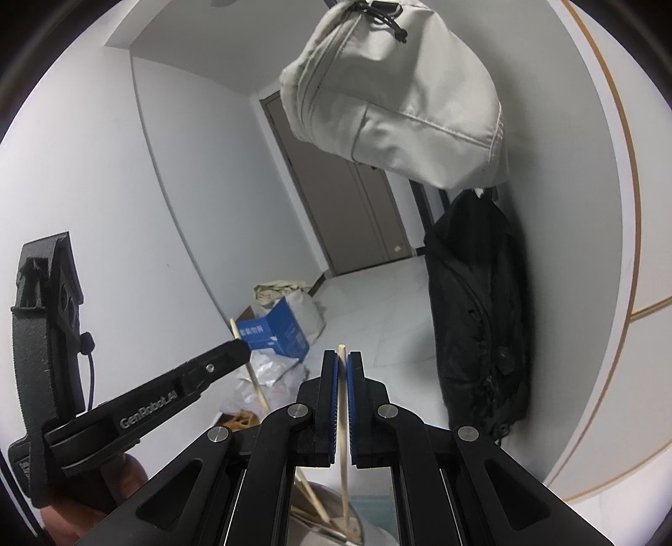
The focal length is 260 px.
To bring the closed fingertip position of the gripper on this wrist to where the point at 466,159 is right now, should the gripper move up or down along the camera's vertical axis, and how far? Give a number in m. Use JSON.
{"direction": "up", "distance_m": 0.149}

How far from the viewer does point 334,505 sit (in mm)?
179

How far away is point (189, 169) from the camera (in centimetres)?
125.5

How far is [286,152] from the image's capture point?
2198 mm

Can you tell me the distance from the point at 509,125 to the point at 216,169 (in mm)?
1789

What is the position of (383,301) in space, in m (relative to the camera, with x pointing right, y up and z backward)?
(0.279, -0.074, -1.801)

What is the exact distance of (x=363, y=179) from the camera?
7.116ft

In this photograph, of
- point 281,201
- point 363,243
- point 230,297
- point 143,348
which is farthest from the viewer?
point 363,243

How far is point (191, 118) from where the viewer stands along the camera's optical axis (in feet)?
4.14

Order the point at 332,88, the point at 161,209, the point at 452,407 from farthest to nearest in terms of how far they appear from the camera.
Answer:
the point at 161,209 > the point at 452,407 > the point at 332,88

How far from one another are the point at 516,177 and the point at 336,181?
7.249 ft

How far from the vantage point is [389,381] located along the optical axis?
109.1cm

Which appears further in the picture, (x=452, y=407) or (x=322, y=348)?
(x=322, y=348)

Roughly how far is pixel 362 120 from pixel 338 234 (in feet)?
7.63

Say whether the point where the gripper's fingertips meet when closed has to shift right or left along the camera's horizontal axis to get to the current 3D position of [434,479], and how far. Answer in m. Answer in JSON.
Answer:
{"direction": "right", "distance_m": 0.022}

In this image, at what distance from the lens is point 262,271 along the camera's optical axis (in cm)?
177.7

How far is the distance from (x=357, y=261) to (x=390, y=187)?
2.658 ft

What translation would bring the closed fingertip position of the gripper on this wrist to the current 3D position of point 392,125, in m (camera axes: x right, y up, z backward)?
(0.044, 0.190, -0.074)

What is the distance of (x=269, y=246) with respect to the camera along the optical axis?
192.2 centimetres

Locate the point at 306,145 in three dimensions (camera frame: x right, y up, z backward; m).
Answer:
(-0.344, 1.360, -2.128)

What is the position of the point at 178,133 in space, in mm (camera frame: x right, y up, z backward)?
(-1040, 992, -1162)

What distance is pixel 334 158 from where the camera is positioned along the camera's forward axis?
7.017 feet

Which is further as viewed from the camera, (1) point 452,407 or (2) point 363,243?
(2) point 363,243

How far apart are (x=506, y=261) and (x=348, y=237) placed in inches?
88.81

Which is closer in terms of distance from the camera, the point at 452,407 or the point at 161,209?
the point at 452,407

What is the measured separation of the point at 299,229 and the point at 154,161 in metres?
1.53

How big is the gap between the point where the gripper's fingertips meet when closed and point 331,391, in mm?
41
